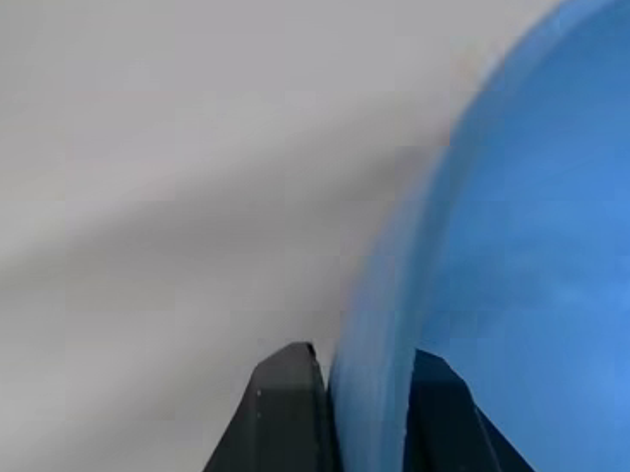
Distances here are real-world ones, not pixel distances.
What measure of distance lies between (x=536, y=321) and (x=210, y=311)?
73 millimetres

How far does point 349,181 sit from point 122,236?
0.064 m

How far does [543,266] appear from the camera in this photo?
0.127 meters

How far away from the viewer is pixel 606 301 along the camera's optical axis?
0.133 metres

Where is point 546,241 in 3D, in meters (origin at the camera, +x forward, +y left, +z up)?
(0.126, -0.042, -0.001)

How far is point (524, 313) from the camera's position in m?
0.126

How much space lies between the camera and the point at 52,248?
15.2 cm

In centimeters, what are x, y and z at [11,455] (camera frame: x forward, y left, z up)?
(13.2, 6.2, -4.5)

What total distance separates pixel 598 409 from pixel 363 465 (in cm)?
8.6

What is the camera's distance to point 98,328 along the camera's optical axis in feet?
0.487

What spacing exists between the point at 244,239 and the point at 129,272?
0.098 ft

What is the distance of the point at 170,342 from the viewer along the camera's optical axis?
0.153 meters

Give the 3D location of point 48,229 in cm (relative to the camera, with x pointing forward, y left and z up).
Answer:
(15.3, 6.1, 0.2)

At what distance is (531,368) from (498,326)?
11 millimetres

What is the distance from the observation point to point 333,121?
194mm

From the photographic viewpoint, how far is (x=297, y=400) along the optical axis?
0.073 m

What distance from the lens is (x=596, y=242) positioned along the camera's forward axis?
0.131 meters

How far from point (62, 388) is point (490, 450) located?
10.3 centimetres
